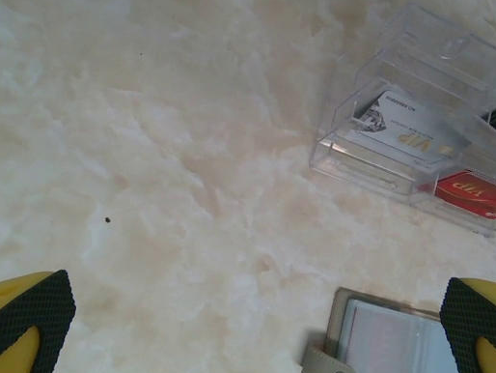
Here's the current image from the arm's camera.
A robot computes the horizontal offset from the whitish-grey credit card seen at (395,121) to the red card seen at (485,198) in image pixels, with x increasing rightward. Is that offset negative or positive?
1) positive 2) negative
1)
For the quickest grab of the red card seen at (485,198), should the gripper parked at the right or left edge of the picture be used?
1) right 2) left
1)
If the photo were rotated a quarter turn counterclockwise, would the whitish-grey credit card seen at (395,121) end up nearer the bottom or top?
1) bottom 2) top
2)
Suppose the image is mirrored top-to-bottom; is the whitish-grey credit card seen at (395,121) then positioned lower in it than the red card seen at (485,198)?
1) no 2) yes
2)
